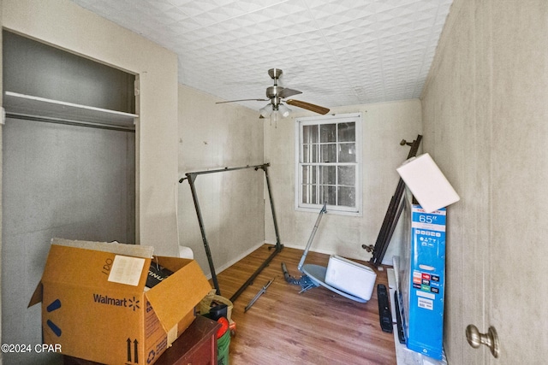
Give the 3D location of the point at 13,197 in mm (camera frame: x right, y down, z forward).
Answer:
(-1487, 88, 1315)

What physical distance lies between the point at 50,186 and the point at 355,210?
3.88m

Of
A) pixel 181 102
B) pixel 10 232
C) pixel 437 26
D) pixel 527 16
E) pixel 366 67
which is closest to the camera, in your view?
pixel 527 16

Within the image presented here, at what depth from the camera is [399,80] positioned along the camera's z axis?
9.12 ft

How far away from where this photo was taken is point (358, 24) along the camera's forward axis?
1636 millimetres

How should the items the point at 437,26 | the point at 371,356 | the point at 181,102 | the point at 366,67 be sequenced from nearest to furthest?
the point at 437,26, the point at 371,356, the point at 366,67, the point at 181,102

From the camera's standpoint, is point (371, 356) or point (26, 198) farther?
point (371, 356)

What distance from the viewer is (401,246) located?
3.19 meters

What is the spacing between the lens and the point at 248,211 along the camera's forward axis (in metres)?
4.21

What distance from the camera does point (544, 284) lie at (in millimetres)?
543

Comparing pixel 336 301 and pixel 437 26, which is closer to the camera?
pixel 437 26

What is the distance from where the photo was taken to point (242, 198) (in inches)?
159

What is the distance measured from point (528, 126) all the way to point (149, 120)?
2.05m

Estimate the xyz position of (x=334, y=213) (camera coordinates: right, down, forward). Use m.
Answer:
(1.10, 0.56, 4.20)

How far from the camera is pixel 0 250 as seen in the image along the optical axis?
104 cm

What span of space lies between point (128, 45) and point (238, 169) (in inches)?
87.6

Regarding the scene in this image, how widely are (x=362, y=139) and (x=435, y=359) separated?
9.84ft

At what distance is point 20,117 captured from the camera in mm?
1354

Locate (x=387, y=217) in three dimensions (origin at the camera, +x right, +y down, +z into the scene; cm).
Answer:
(173, 53, 351)

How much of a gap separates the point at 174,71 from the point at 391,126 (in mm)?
3251

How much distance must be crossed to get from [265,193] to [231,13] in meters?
3.50

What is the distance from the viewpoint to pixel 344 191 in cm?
420

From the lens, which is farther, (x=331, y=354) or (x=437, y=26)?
(x=331, y=354)
